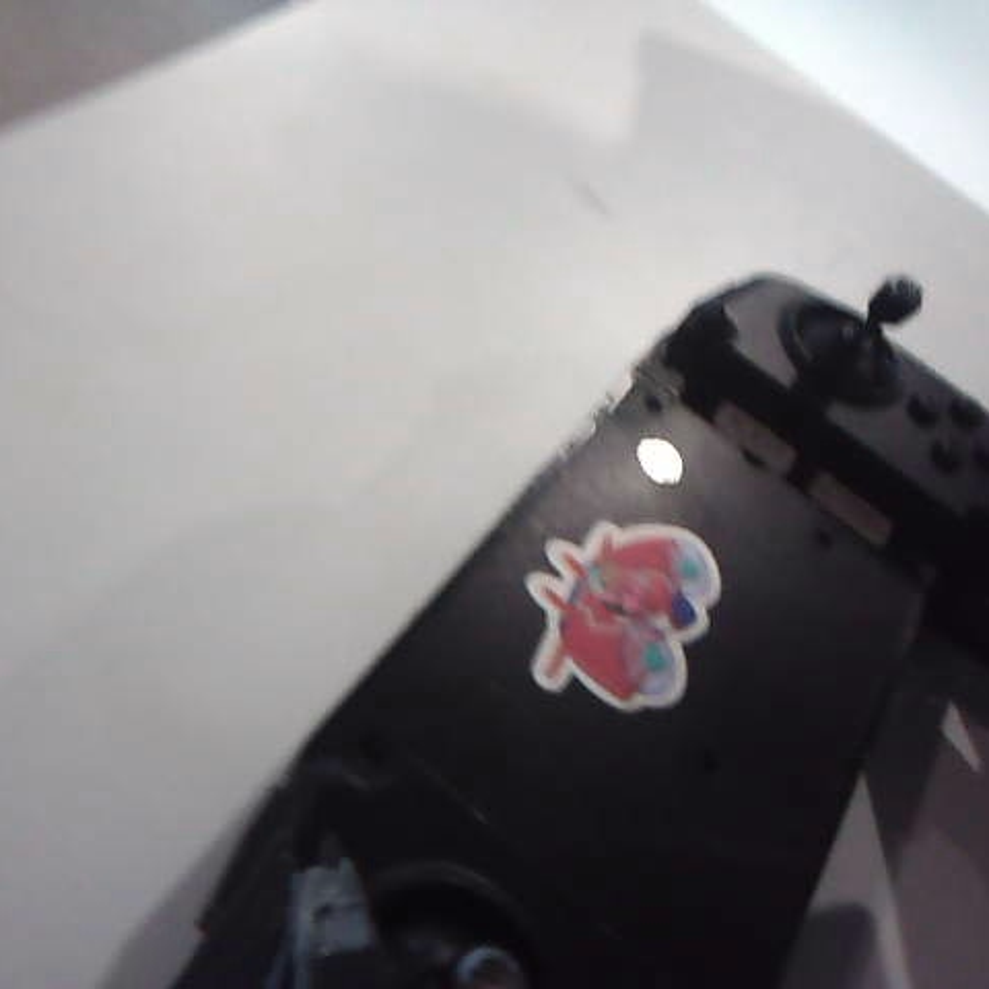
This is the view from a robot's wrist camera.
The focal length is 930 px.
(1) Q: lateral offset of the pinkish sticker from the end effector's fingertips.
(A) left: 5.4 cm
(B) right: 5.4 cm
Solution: B
